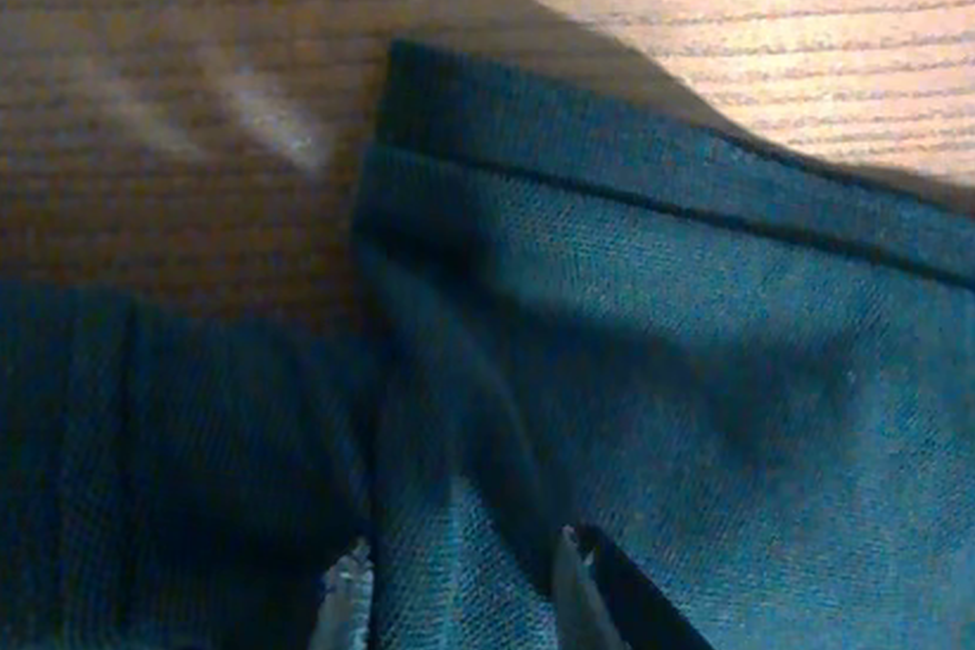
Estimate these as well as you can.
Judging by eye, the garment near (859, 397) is one hundred twenty-six millimetres from the camera.
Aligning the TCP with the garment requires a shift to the right.
